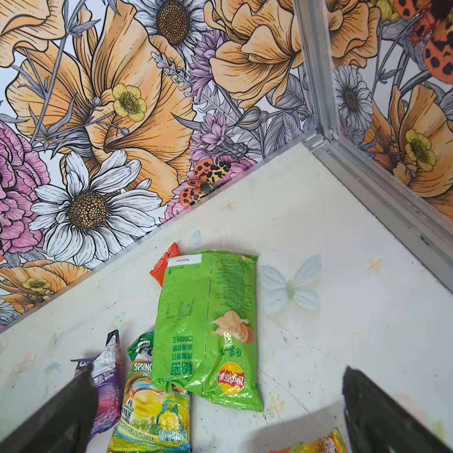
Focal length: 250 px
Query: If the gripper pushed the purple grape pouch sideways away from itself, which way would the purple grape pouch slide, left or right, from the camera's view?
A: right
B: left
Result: B
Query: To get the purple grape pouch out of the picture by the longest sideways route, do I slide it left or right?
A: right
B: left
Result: A
